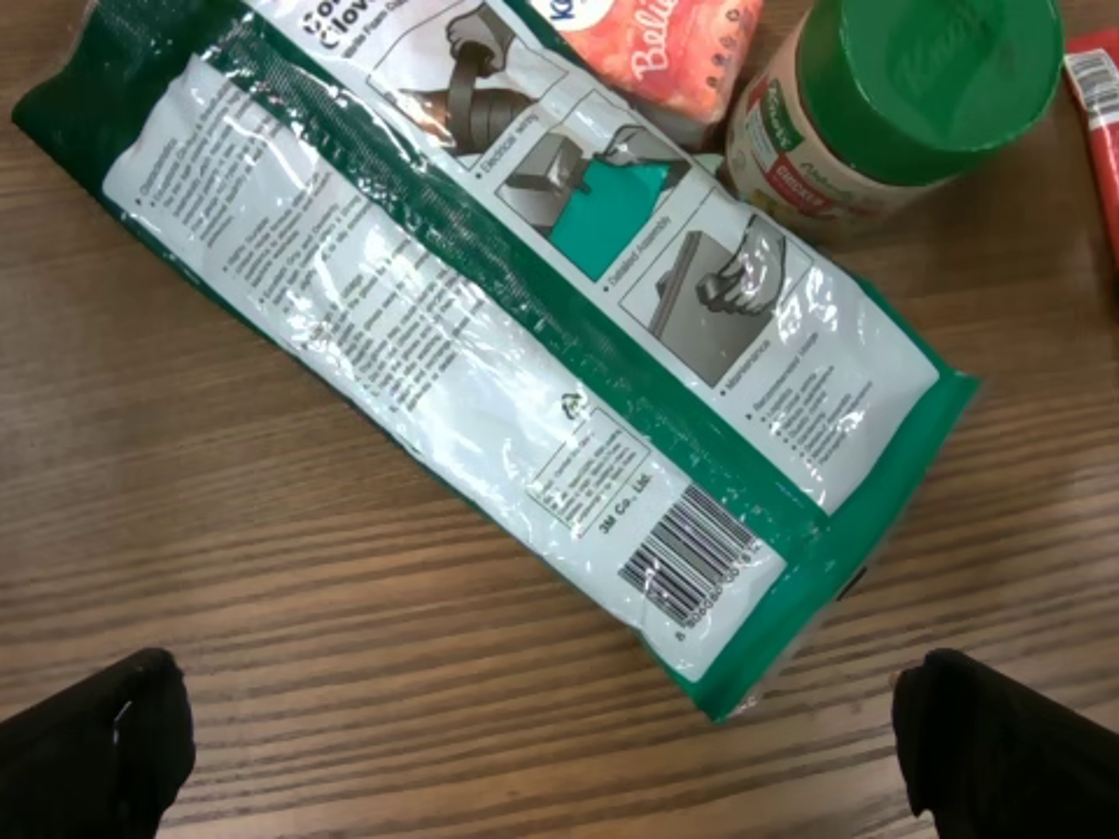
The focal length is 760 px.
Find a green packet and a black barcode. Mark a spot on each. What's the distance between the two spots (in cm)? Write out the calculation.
Green packet: at (670, 395), depth ≈ 22.5 cm
Black barcode: at (684, 562), depth ≈ 23.1 cm
Gap across the image ≈ 5.1 cm
Depth gap = 23.1 − 22.5 = 0.6 cm
Straight-line distance = √(gap across the image² + depth gap²) = √(5.1² + 0.6²) = 5.1 cm
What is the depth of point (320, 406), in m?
0.251
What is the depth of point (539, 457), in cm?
22.5
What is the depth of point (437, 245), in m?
0.216
